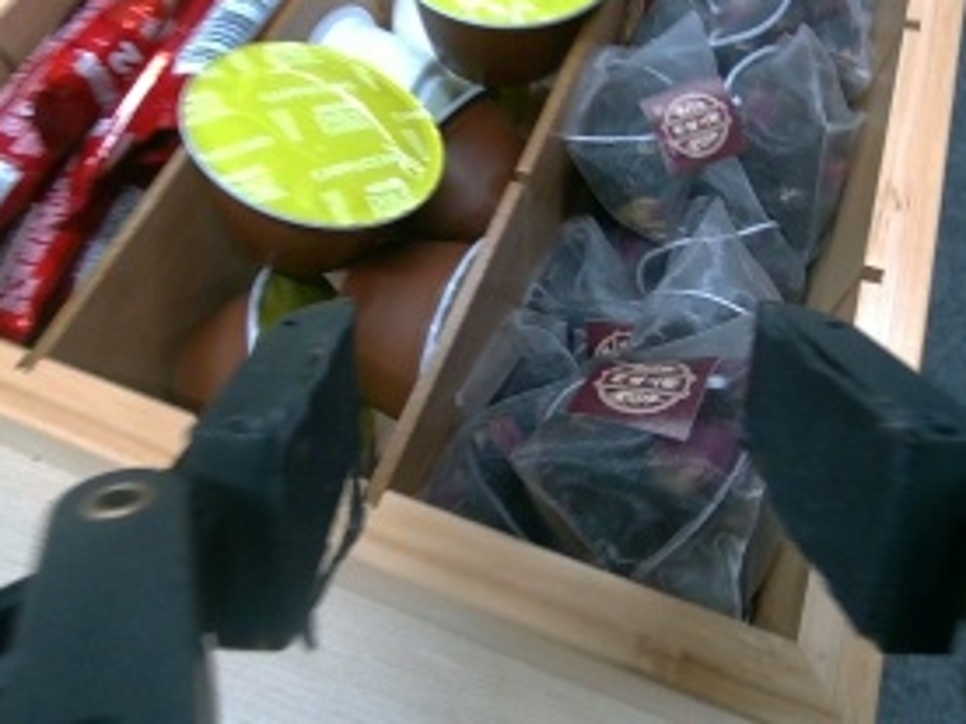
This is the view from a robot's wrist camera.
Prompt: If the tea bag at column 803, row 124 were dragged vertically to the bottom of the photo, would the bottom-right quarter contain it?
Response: Yes

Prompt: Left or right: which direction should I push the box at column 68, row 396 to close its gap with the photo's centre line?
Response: Right

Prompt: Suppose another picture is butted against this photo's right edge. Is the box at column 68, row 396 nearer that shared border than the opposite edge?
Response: No

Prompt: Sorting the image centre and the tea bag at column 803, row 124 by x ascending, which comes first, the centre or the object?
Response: The centre

